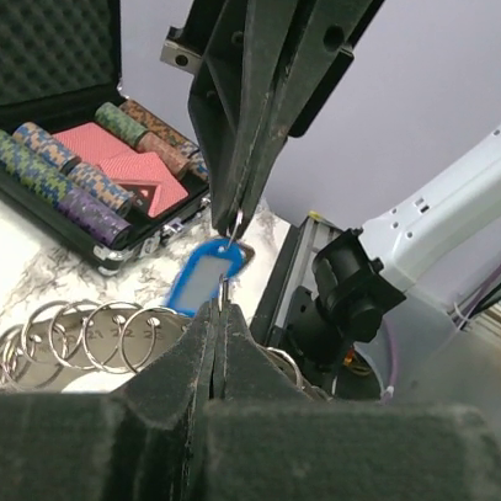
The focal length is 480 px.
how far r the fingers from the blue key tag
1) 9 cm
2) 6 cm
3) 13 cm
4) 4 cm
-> 4
